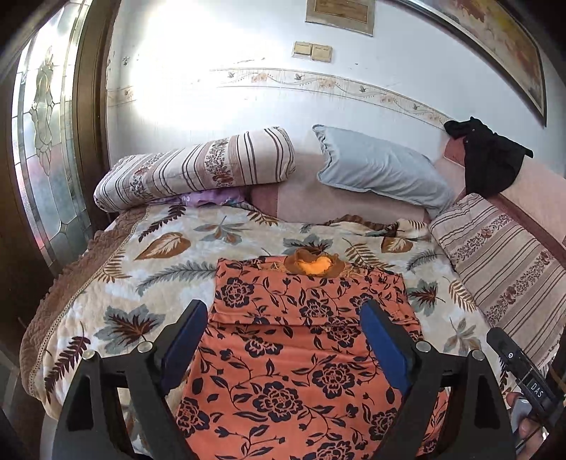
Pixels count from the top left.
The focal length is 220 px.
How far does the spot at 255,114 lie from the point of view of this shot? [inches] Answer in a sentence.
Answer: The spot at 255,114 appears at a camera distance of 33.0 inches.
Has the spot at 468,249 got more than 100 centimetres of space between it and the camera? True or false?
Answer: False.
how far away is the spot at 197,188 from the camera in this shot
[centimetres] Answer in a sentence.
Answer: Measured from the camera, the spot at 197,188 is 63.3 centimetres away.
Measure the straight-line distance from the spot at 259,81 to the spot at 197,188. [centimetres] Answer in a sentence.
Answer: The vector from the spot at 259,81 to the spot at 197,188 has a length of 57.2 centimetres.
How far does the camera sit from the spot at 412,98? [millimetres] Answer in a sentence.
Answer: Seen from the camera, the spot at 412,98 lies at a depth of 750 millimetres.
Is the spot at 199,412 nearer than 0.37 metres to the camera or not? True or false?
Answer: True.
